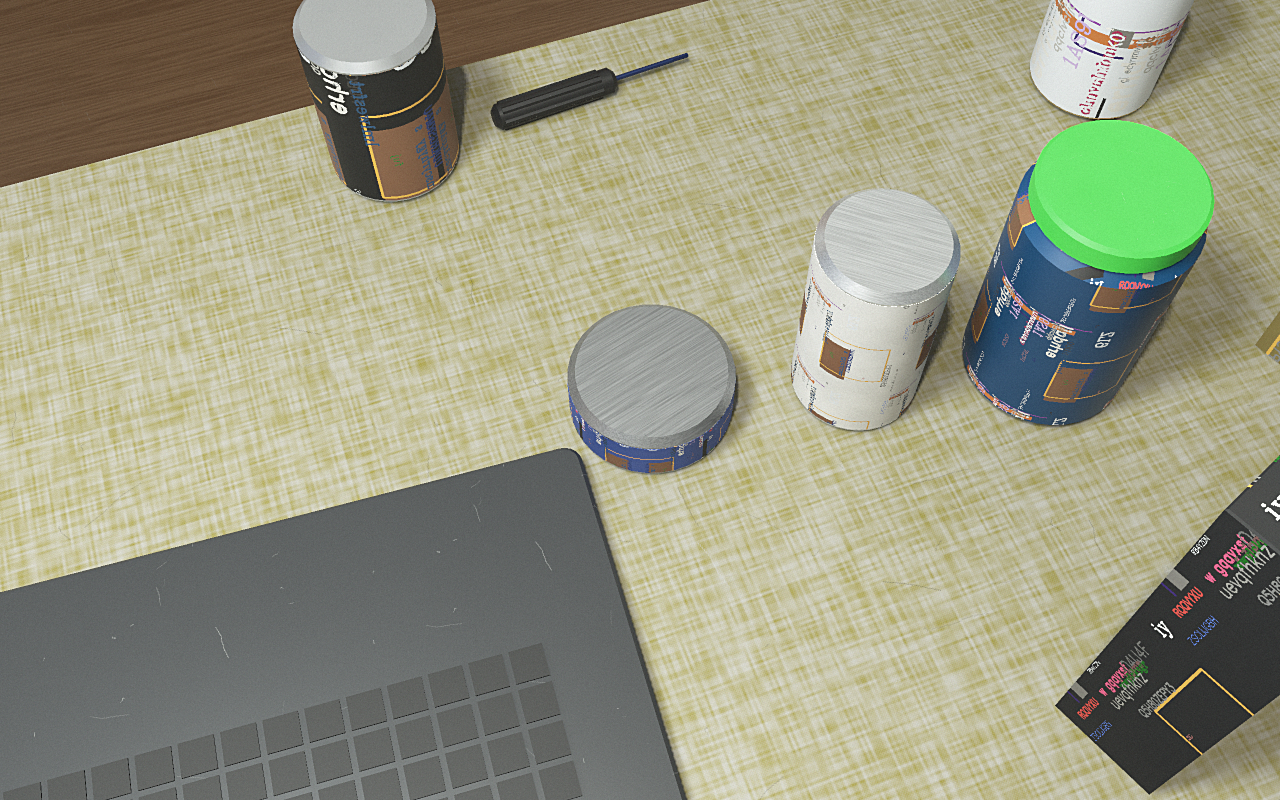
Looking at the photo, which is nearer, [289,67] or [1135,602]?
[1135,602]

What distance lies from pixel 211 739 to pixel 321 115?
1.084 ft

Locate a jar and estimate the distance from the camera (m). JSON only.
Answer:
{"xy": [1085, 269], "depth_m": 0.584}

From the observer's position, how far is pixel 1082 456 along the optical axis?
685 millimetres

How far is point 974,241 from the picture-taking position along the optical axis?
755mm

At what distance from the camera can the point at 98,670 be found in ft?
2.025

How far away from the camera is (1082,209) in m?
0.580

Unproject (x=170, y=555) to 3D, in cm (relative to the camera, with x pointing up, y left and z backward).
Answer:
(-7.5, 22.7, -64.6)

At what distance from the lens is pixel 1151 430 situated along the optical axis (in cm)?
69.3

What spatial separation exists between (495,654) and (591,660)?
0.045 metres

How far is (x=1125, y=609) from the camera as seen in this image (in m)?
0.644

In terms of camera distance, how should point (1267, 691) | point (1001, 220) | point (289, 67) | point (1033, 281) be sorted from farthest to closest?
point (289, 67) → point (1001, 220) → point (1033, 281) → point (1267, 691)

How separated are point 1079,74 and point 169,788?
61.1 cm

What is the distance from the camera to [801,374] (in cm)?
68.0

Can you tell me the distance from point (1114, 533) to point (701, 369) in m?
0.220

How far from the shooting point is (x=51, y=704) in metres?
0.609

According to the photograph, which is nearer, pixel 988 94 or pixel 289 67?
pixel 988 94

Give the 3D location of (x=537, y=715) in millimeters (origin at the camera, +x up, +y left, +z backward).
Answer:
(-143, 46, -605)
